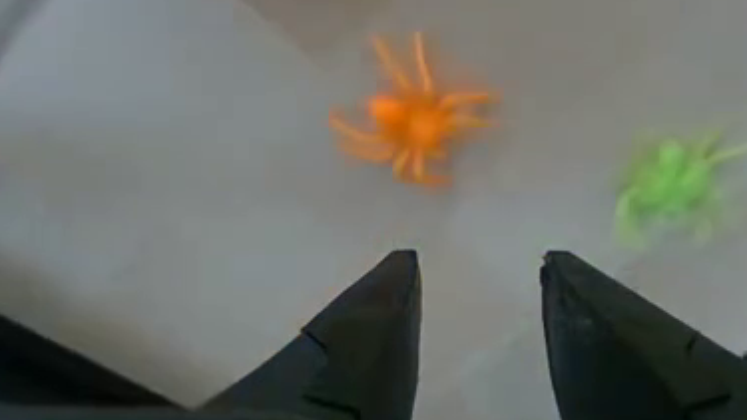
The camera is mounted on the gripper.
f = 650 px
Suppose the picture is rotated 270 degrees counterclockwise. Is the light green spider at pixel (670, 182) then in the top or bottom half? bottom
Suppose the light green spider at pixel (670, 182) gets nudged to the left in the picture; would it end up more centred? yes
